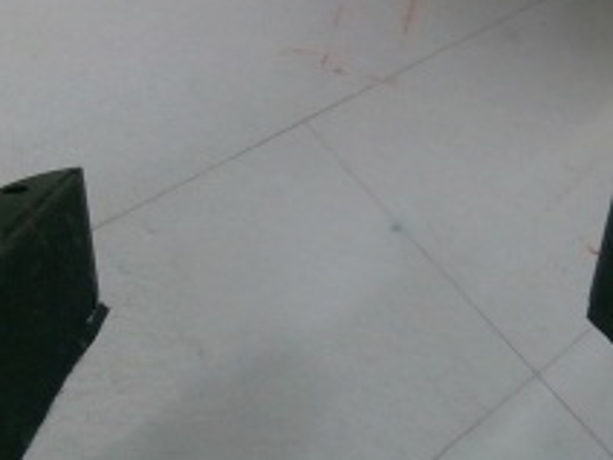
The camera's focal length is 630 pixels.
Prompt: Can you tell how far the surface at (446, 148) is from the camera in inches? Just the number.
Response: 7.2

Prompt: Can you tell how far the surface at (229, 151) is from the camera in inches? Just the number.
Response: 6.9

Prompt: Can you tell how far the surface at (527, 232) is from the camera in inches? Just the number.
Response: 6.6

Prompt: Can you tell how far the surface at (93, 423) is from the camera in inches? Just the number.
Response: 5.2

